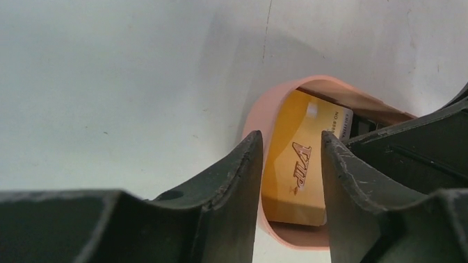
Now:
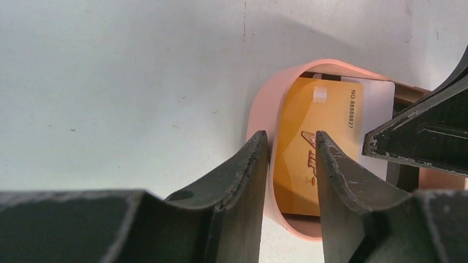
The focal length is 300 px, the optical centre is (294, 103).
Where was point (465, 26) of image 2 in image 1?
[464, 63]
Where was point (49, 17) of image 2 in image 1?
[96, 30]
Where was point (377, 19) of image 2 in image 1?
[384, 49]
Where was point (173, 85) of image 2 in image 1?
[196, 98]
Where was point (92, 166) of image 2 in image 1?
[118, 166]
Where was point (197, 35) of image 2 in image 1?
[221, 53]
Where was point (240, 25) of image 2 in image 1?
[260, 47]
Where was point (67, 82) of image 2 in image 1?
[104, 89]
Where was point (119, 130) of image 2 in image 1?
[145, 136]
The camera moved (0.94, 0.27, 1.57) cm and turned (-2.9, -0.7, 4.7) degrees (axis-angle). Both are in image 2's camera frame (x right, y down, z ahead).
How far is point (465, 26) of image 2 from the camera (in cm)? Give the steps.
Match in image 1: (464, 63)
Lens distortion: small
With the camera's turn undone = (464, 63) rotated by (2.9, 0.7, -4.7) degrees = (466, 33)
Disparity in y = 33 - 26 = 7 px, too small to triangulate
Depth ≈ 34.1 cm
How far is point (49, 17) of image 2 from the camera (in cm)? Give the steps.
Match in image 1: (96, 30)
Lens distortion: small
With the camera's turn undone = (96, 30) rotated by (2.9, 0.7, -4.7) degrees = (93, 31)
Disparity in x = 93 - 49 = 44 px
Pixels from centre = 93 - 294 = -201 px
Depth = (focal length × move right - pixels from centre × move ahead) / disparity = (300 × 0.94 - (-201) × 1.57) / 44 = (282 - (-315.57)) / 44 = 597.57 / 44 = 13.6 cm
